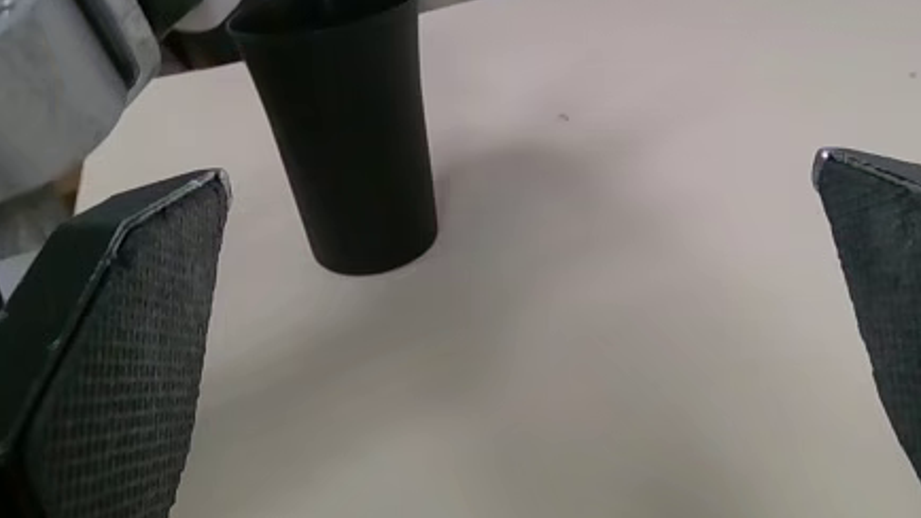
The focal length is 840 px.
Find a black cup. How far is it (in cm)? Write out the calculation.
Position in the image: (340, 126)
Endpoints: (274, 134), (425, 122)
Size in the image = √((425 − 274)² + (134 − 122)²) = 151 px
True size ≈ 6.2 cm
Depth = focal length × true size ÷ size in the image = 840 × 6.2 ÷ 151 = 34.5 cm
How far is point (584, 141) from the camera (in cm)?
43.0
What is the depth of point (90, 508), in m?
0.06
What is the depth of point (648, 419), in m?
0.25
